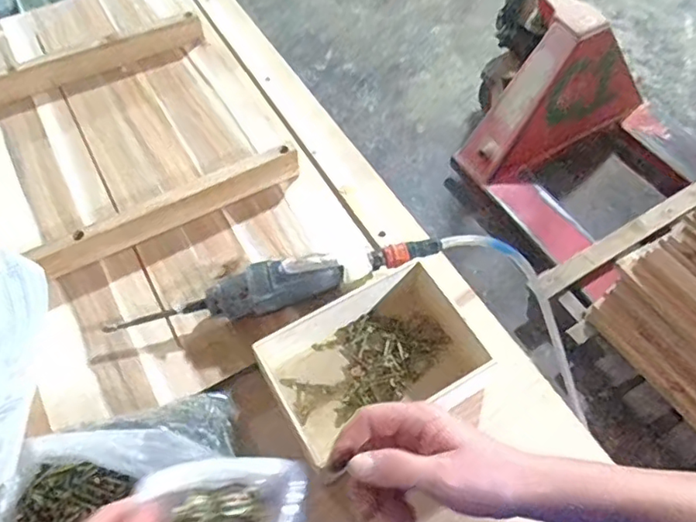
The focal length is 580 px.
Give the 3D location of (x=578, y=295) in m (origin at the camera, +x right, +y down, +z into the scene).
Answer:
(0.581, 0.087, 1.465)

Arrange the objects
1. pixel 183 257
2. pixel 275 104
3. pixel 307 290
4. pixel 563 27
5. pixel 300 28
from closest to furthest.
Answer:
pixel 307 290 < pixel 183 257 < pixel 275 104 < pixel 563 27 < pixel 300 28

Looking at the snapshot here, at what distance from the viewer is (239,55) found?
83.5cm

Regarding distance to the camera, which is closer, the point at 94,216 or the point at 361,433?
the point at 361,433

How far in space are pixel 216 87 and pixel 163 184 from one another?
17.8cm

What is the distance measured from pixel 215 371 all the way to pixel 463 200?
1319mm

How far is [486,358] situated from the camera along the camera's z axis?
1.780 feet

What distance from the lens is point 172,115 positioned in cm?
77.7

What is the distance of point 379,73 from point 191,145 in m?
1.40

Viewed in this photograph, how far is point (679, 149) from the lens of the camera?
177.7 cm

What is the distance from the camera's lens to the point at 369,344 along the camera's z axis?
605 millimetres

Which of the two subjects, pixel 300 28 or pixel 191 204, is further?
pixel 300 28

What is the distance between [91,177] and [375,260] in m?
0.38

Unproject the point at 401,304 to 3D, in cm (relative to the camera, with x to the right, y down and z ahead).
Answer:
(5.7, 4.6, 61.6)

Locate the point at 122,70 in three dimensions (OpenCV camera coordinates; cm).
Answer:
(-31.6, -26.8, 81.5)

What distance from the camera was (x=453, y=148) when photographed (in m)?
1.86

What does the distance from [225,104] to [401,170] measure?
3.784 feet

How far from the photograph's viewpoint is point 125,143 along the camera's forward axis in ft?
2.47

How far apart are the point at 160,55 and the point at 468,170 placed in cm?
111.3

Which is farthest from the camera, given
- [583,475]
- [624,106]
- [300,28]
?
[300,28]

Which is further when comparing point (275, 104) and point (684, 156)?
point (684, 156)

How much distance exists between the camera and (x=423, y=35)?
214.2 cm

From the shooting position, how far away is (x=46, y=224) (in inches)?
26.78
